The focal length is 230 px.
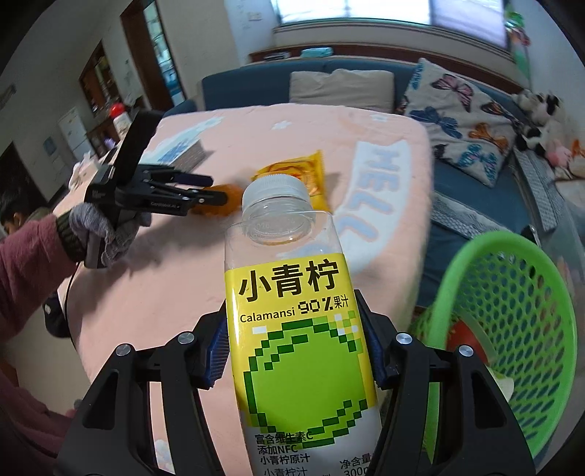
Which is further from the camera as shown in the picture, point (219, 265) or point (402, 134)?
point (402, 134)

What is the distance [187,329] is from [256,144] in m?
0.345

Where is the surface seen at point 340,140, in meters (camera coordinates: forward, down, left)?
(0.371, -0.169, -0.081)

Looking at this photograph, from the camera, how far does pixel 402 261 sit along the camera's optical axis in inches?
8.14

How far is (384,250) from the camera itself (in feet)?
0.716

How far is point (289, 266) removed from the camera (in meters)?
0.098

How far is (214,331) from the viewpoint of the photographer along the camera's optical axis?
0.268 ft

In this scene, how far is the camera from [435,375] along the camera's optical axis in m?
0.059

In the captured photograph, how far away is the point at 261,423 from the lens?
61 millimetres

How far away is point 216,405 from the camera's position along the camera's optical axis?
0.468 ft

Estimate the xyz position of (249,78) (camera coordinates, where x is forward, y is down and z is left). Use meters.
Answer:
(1.216, -1.048, 0.305)

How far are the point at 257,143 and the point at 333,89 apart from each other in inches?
32.84

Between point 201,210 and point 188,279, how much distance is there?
0.106 meters

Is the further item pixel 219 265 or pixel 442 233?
pixel 442 233

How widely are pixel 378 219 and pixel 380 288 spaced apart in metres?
0.087

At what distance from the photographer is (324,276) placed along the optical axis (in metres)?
0.095

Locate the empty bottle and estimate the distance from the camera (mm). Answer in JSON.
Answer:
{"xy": [293, 322], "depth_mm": 84}

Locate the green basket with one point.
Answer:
[512,293]

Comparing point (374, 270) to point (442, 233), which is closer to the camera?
point (374, 270)
